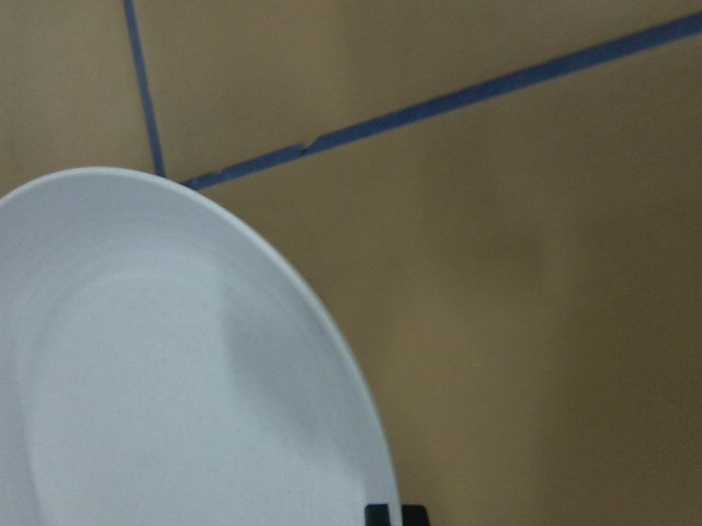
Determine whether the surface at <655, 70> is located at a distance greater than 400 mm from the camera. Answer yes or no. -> no
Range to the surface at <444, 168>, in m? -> About 0.300 m.
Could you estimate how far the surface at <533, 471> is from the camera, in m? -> I'd estimate 0.287 m.
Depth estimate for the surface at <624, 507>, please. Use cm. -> I'd say 26.8 cm.
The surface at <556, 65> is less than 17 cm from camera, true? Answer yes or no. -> no
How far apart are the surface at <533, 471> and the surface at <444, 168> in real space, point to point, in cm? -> roughly 18.1 cm
